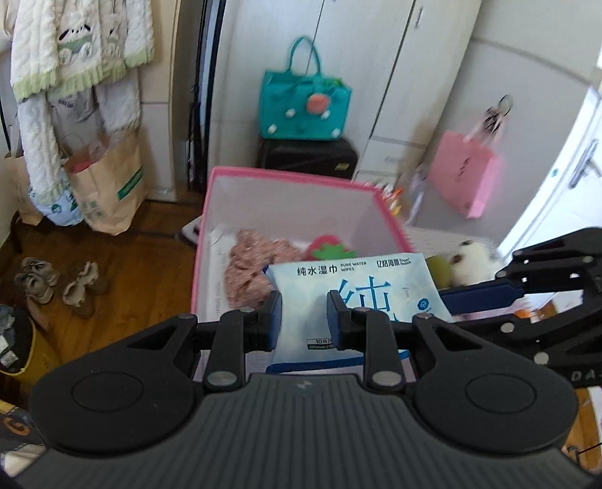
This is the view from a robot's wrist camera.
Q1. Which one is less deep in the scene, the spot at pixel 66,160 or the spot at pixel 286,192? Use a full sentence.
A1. Depth-wise, of the spot at pixel 66,160 and the spot at pixel 286,192, the nearer is the spot at pixel 286,192.

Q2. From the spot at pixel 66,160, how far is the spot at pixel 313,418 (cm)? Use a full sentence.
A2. The estimated distance from the spot at pixel 313,418 to the spot at pixel 66,160 is 118 centimetres.

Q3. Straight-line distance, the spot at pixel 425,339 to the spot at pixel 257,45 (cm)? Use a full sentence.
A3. The distance from the spot at pixel 425,339 to the spot at pixel 257,45 is 103 centimetres.

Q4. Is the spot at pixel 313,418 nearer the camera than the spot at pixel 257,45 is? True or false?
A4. True.

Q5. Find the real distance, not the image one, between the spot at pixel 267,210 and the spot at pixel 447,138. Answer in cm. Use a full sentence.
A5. The vector from the spot at pixel 267,210 to the spot at pixel 447,138 has a length of 103 centimetres.

